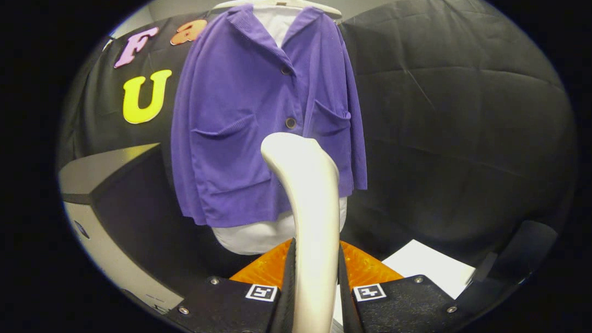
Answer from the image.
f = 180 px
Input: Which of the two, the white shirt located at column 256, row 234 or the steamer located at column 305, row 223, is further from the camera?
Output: The white shirt is further away.
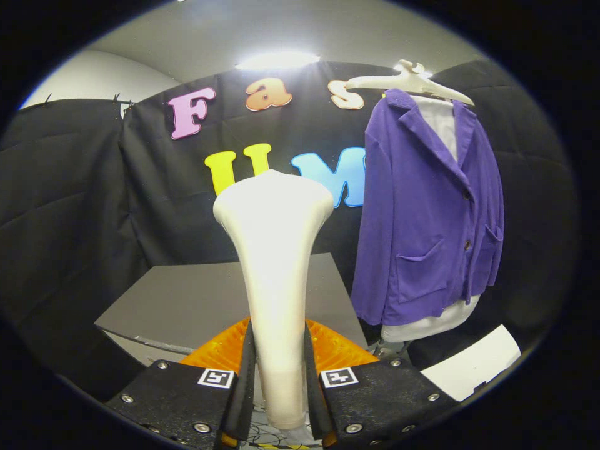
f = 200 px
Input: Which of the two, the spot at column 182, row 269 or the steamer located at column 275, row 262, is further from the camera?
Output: The spot at column 182, row 269 is further away.
